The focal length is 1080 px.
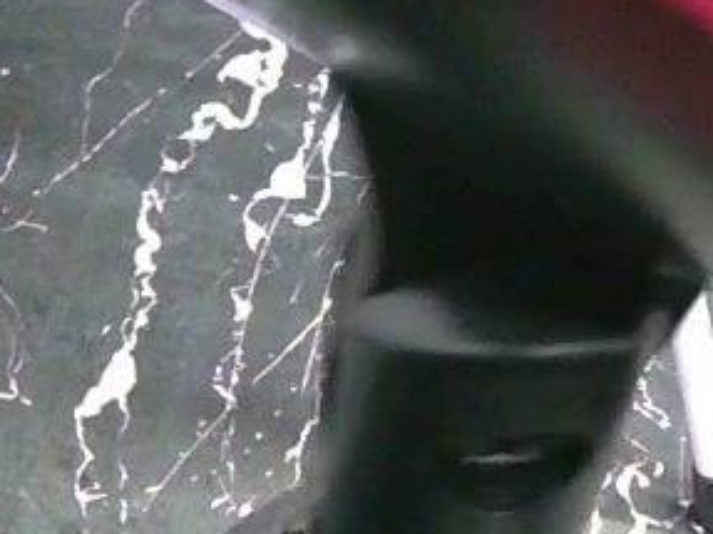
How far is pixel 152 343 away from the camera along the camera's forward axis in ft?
1.33

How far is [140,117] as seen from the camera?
465mm

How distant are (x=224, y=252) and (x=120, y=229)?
0.127 feet

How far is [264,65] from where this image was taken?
485 millimetres

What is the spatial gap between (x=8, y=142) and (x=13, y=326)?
8.3cm

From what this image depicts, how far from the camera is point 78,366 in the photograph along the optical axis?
400 mm

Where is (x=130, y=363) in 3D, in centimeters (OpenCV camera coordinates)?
(-7.6, 3.5, 40.1)

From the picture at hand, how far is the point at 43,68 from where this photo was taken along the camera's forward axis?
476mm

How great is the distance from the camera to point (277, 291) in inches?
16.61

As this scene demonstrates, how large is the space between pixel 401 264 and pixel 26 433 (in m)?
0.32

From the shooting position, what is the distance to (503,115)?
0.233 ft

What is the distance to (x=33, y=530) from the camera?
366mm

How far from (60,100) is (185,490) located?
0.580 feet

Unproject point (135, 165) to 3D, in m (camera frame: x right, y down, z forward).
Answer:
(-0.082, -0.038, 0.452)

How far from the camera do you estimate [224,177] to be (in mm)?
450

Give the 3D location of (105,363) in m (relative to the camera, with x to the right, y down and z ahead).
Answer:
(-0.084, 0.035, 0.401)
